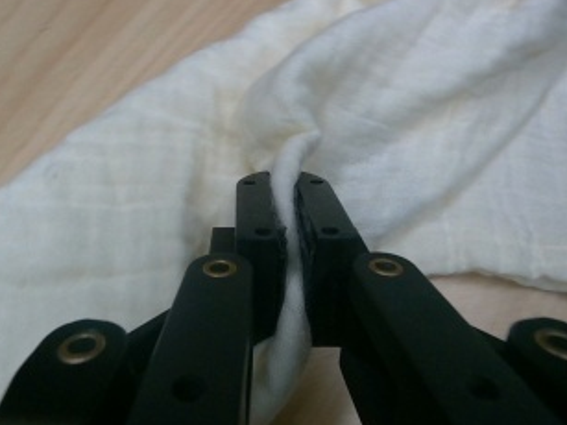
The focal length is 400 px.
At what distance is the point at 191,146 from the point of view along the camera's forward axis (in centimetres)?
10.9

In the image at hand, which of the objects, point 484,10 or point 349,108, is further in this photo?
point 484,10

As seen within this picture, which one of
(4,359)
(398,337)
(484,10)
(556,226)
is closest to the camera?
(398,337)

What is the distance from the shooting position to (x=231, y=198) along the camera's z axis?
0.344ft

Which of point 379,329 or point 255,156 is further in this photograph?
point 255,156

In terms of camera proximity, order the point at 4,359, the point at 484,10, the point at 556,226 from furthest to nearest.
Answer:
the point at 484,10 → the point at 556,226 → the point at 4,359

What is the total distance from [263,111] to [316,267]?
5.0 cm

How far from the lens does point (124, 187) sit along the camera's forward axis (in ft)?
0.332

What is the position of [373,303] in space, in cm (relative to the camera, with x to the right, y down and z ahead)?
(1.4, 1.5, 6.6)

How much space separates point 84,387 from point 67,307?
0.047 meters

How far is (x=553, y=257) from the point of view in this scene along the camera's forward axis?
0.103 meters

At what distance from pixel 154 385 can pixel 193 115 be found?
0.082 meters

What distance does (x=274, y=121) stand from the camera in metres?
0.108

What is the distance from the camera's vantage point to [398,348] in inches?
2.28

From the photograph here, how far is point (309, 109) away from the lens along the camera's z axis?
110 millimetres

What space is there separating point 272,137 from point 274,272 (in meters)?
0.043

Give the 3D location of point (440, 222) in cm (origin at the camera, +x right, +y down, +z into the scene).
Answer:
(4.0, 0.3, 10.6)

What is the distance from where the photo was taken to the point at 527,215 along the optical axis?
0.108 m

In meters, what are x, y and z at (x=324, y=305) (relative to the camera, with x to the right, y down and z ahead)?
(0.008, 0.019, 0.083)

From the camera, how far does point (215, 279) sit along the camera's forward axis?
0.230 feet

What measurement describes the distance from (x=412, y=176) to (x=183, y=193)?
0.060 metres

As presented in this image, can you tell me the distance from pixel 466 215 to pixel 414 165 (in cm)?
1.8

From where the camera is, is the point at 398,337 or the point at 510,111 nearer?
the point at 398,337
